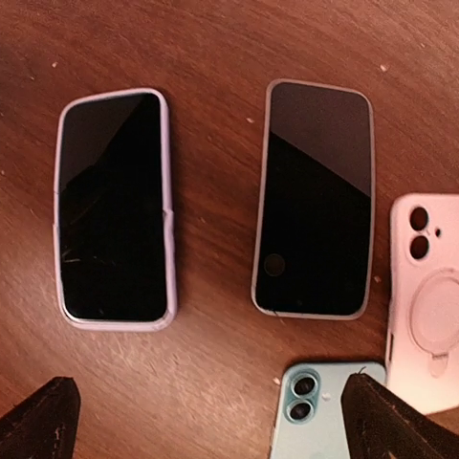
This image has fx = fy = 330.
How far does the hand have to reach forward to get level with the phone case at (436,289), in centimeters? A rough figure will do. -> 8
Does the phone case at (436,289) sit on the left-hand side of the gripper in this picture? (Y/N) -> N
